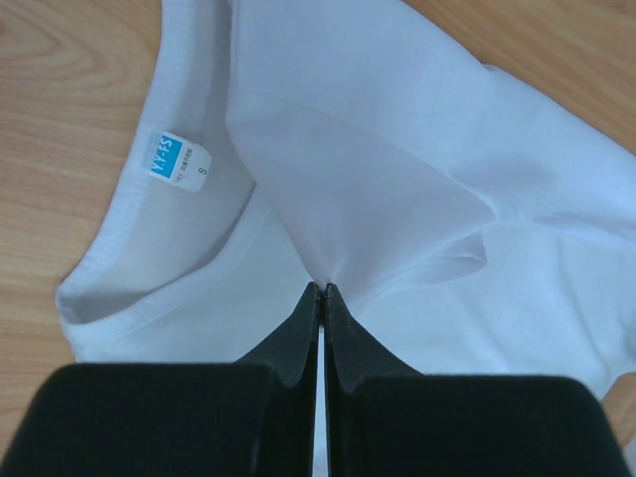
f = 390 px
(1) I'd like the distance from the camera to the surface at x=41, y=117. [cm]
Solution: Approximately 17.4 cm.
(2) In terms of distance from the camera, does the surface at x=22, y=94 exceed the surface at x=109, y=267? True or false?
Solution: False.
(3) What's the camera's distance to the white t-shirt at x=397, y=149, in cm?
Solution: Approximately 23.2 cm.
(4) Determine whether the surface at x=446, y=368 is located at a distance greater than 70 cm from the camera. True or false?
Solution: False.
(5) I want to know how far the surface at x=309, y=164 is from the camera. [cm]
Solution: Approximately 21.3 cm.
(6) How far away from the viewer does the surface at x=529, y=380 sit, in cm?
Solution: Approximately 3.3 cm.
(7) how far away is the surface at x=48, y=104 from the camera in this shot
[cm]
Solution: Approximately 17.3 cm.
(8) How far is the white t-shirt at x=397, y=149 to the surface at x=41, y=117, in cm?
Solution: Approximately 18.2 cm.
